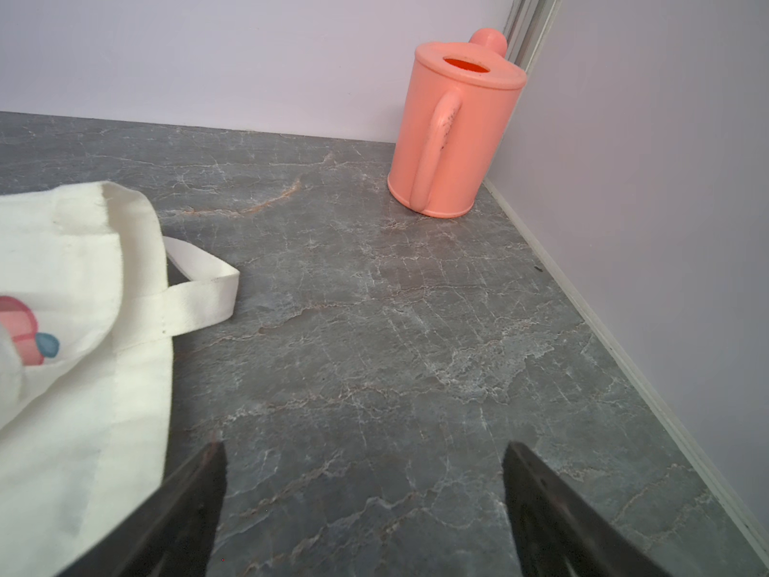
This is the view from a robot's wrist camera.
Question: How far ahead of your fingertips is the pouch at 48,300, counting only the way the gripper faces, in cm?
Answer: Roughly 7.0 centimeters ahead of the tips.

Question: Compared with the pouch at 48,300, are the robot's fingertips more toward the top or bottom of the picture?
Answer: The robot's fingertips are nearer the bottom of the picture than the pouch at 48,300.

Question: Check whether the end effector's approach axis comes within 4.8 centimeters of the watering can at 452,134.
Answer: Nope

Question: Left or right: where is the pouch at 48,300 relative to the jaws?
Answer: Going by the photo, left.

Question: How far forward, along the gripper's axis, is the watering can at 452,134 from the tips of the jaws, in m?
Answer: Around 0.232 meters forward.

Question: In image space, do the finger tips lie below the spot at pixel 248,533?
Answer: Nope.

